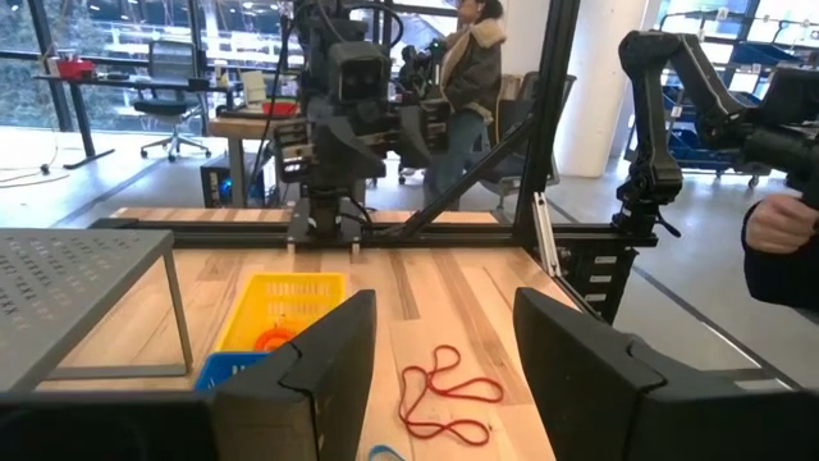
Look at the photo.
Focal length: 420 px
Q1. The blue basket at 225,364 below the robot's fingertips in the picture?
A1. Yep

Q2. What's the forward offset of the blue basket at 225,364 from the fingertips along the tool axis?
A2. Approximately 20.4 cm

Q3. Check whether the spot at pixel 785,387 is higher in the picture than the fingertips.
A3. Nope

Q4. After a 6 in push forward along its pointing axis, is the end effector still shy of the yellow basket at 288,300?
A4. Yep

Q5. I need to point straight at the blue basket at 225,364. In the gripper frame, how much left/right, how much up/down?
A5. Left by 17.4 cm, down by 17.5 cm

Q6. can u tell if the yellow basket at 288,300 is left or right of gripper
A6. Left

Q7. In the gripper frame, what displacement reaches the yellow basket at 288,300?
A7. Left by 16.5 cm, down by 19.7 cm, forward by 35.8 cm

